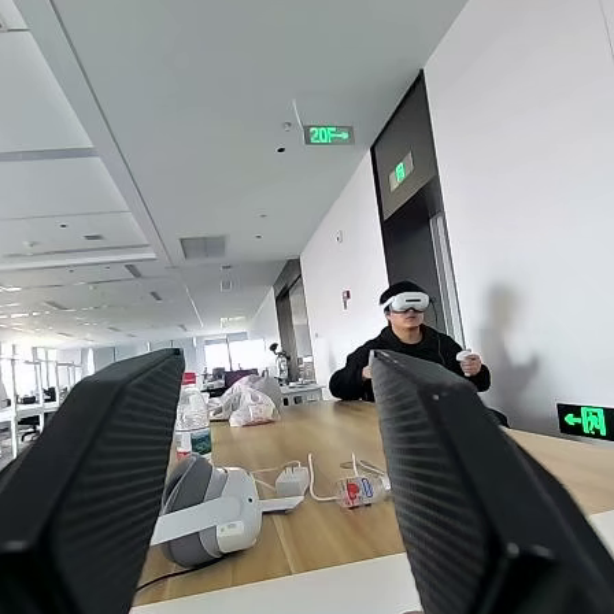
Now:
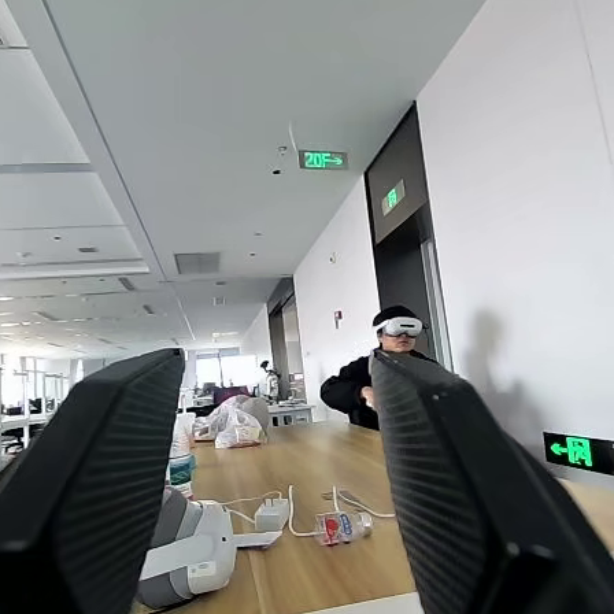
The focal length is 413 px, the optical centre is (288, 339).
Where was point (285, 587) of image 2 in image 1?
[311, 545]
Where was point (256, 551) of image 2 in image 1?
[280, 515]
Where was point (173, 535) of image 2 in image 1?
[201, 496]
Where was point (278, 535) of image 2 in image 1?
[300, 500]
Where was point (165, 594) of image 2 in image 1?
[196, 552]
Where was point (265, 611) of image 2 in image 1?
[293, 566]
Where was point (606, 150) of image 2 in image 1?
out of view
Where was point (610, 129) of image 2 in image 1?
out of view
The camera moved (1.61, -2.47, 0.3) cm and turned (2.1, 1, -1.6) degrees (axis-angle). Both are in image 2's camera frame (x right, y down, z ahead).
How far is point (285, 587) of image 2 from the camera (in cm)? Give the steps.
In image 1: (311, 545)
Lens distortion: small
With the camera's turn undone = (311, 545) rotated by (-2.1, -1, 1.6) degrees = (298, 565)
Parallax in y = 565 - 587 = -22 px
Pixels from centre = 565 - 339 = 226 px
Depth = (focal length * move down - pixels from centre * move ahead) / parallax = (413 * (-2.47) - 226 * 0.3) / (-22) = (-1020.11 - 67.8) / (-22) = -1087.91 / (-22) = 49.5 cm
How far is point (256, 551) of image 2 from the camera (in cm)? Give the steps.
In image 1: (280, 515)
Lens distortion: small
With the camera's turn undone = (280, 515) rotated by (-2.1, -1, 1.6) degrees = (267, 533)
Parallax in y = 533 - 551 = -18 px
Pixels from centre = 533 - 339 = 194 px
Depth = (focal length * move down - pixels from centre * move ahead) / parallax = (413 * (-2.47) - 194 * 0.3) / (-18) = (-1020.11 - 58.2) / (-18) = -1078.31 / (-18) = 59.9 cm
